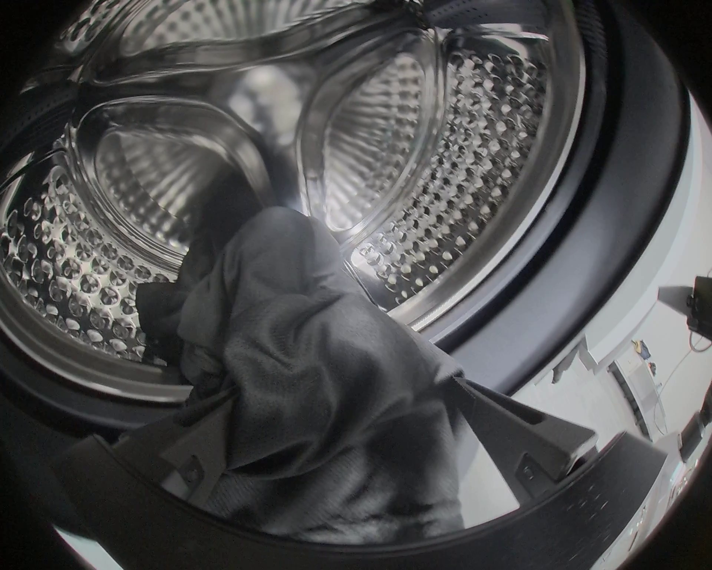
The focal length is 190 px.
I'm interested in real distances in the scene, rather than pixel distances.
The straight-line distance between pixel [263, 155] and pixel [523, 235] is 25.9 centimetres.
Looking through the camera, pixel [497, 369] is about 9.9 centimetres away.
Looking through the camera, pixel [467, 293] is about 13.1 centimetres away.
